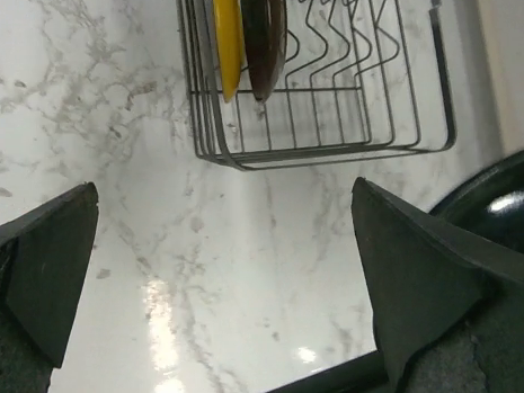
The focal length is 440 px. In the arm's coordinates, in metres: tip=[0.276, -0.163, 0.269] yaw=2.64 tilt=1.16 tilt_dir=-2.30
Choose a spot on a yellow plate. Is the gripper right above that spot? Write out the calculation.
Yellow plate: at (222, 13)
Where the gripper would land: (93, 221)
Offset right in the picture ≈ 0.056 m
Offset up in the picture ≈ 0.139 m
Picture right, in the arm's axes = (cos(yaw), sin(yaw)) = (cos(2.64), sin(2.64)) = (-0.877, 0.481)
Picture up, in the arm's axes = (-sin(yaw), cos(yaw)) = (-0.481, -0.877)
Move = offset right × picture right + offset up × picture up = 0.056 × (-0.877, 0.481) + 0.139 × (-0.481, -0.877) = (-0.116, -0.095) m
Goal = tip + move = (0.276, -0.163) + (-0.116, -0.095) = (0.160, -0.258) m
Distance to move = √((-0.116)² + (-0.095)²) = 0.150 m
Lined up (within 0.02 m)? 0.150 ≥ 0.02, so no
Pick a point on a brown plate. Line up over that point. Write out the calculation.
Brown plate: at (262, 7)
Where the gripper would land: (93, 221)
Offset right in the picture ≈ 0.093 m
Offset up in the picture ≈ 0.156 m
Picture right, in the arm's axes = (cos(yaw), sin(yaw)) = (cos(2.64), sin(2.64)) = (-0.877, 0.481)
Picture up, in the arm's axes = (-sin(yaw), cos(yaw)) = (-0.481, -0.877)
Move = offset right × picture right + offset up × picture up = 0.093 × (-0.877, 0.481) + 0.156 × (-0.481, -0.877) = (-0.157, -0.092) m
Goal = tip + move = (0.276, -0.163) + (-0.157, -0.092) = (0.119, -0.255) m
Distance to move = √((-0.157)² + (-0.092)²) = 0.182 m
Lined up before the move (within 0.02 m)? 0.182 ≥ 0.02, so no
